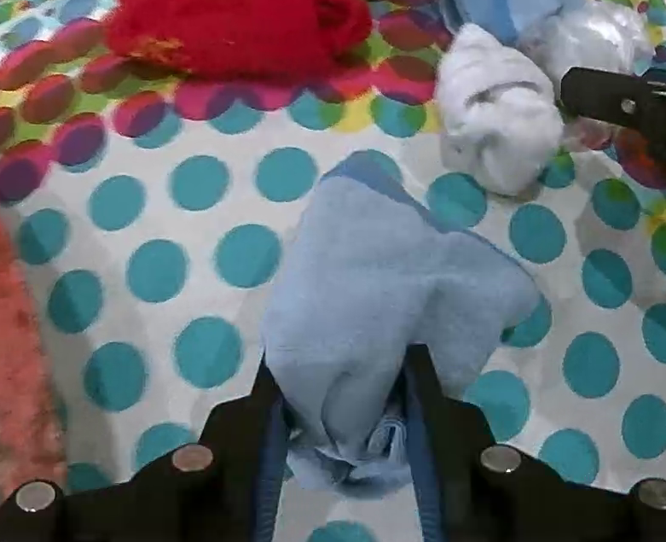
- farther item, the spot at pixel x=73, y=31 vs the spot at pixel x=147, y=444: spot at pixel x=73, y=31
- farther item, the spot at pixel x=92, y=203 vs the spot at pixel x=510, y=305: spot at pixel x=92, y=203
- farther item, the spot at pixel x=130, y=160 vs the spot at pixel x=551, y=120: spot at pixel x=130, y=160
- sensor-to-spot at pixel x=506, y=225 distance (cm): 19.2
